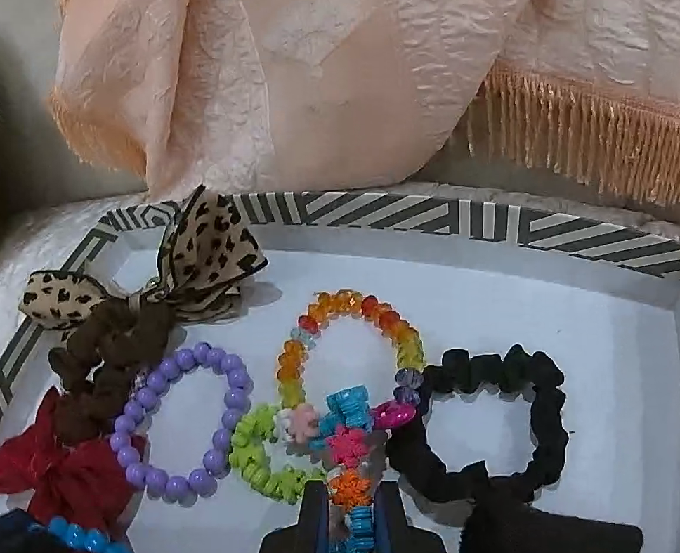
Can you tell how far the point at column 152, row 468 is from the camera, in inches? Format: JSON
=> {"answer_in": 5.7}
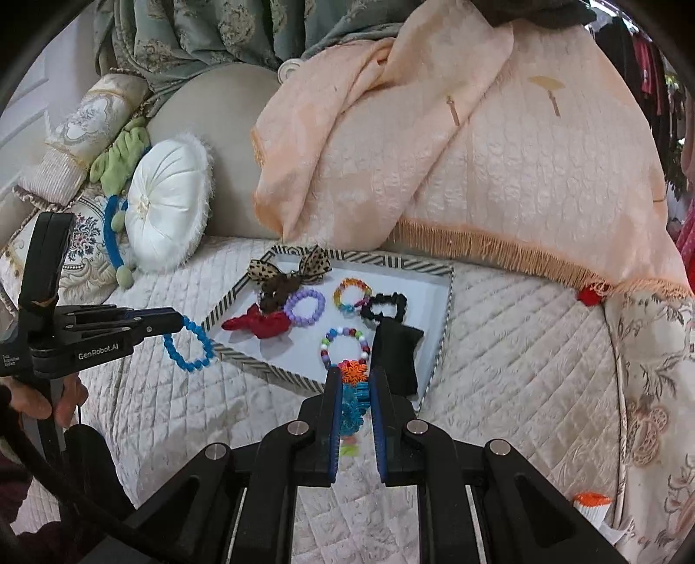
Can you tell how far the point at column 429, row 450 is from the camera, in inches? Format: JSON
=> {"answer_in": 2.6}
